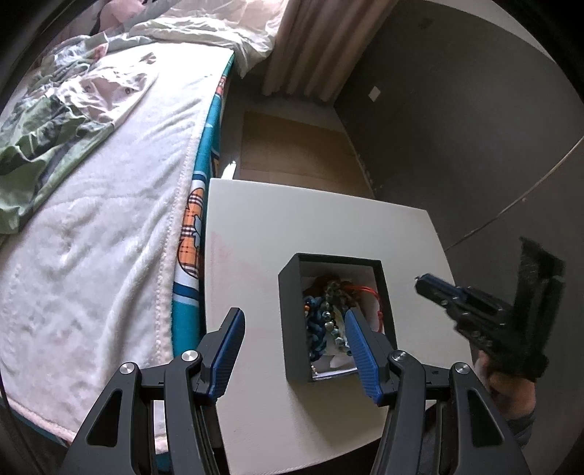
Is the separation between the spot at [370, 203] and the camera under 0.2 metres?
no
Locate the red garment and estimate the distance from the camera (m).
not in this picture
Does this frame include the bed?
yes
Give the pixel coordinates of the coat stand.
not visible
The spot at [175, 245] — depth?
0.22 metres
